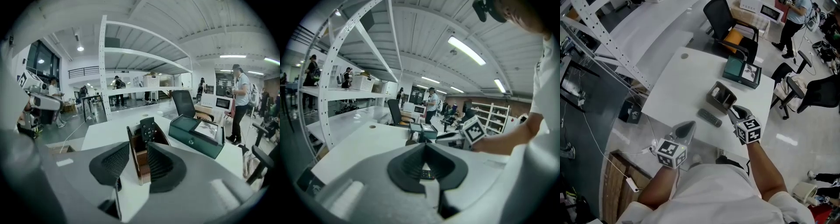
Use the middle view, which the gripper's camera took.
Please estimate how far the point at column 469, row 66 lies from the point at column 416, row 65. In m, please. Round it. 2.58 meters
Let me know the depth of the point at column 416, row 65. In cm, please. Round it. It's about 315 centimeters away.
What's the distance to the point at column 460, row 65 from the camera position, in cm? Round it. I'd estimate 221 centimeters.
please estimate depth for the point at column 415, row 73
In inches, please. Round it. 166 inches or so.
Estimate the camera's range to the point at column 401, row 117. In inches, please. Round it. I'd say 53 inches.
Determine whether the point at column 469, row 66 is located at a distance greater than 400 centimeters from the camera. no
